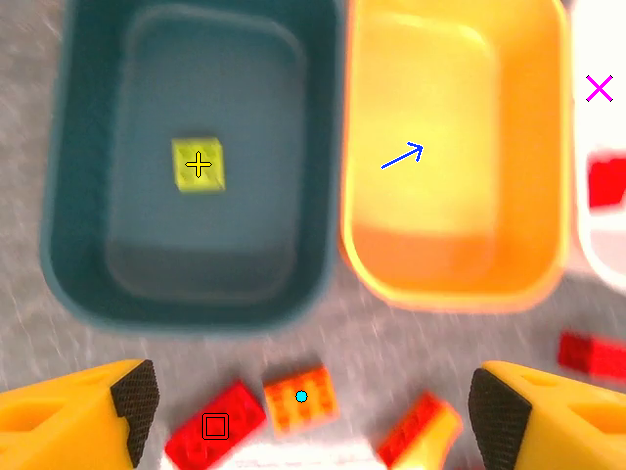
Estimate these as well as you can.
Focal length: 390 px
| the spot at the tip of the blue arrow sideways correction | 88 mm right |
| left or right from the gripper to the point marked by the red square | left |
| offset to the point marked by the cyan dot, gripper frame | 8 mm left, then 149 mm down, then 126 mm forward |
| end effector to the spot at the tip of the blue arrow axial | 248 mm |
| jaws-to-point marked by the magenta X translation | 262 mm right, then 41 mm up, then 310 mm forward |
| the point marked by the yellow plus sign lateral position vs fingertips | 79 mm left |
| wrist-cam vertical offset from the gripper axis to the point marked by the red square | 157 mm down |
